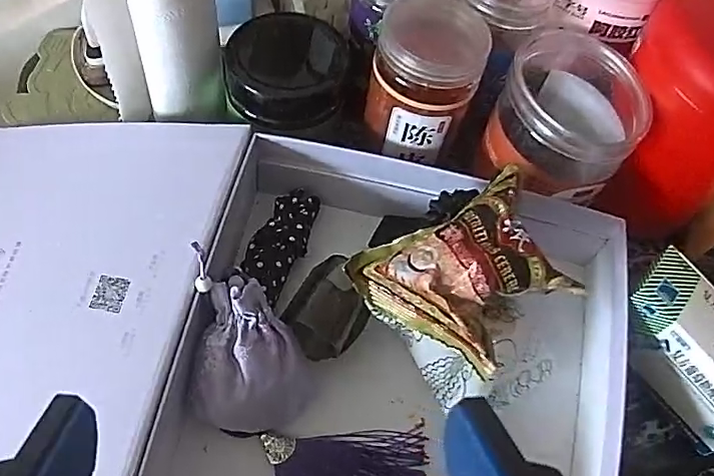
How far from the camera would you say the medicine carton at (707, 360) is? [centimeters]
26.1 cm
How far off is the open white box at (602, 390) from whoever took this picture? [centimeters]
28.9 cm
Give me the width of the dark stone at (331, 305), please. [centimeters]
3.8 cm
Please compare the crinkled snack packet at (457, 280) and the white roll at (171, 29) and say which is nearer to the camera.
the crinkled snack packet
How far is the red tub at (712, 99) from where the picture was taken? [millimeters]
257 mm
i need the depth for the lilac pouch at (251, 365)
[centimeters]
28.7 cm
